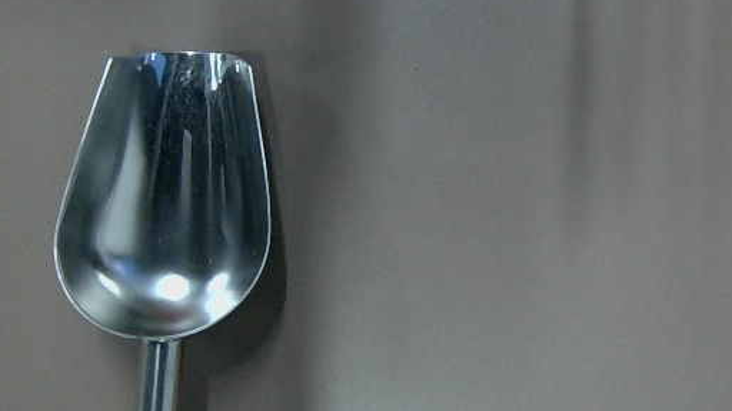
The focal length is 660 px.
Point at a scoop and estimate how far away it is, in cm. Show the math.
Position in the image: (163, 223)
Edges: (56, 265), (221, 317)
Apparent size = sqrt((221 - 56)**2 + (317 - 265)**2) = 173 px
Physical size ~ 7.7 cm
Depth = focal length * physical size / apparent size = 660 * 7.7 / 173 = 29.4 cm
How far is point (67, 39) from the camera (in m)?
0.340
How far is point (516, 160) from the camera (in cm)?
35.1
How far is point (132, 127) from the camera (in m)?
0.319
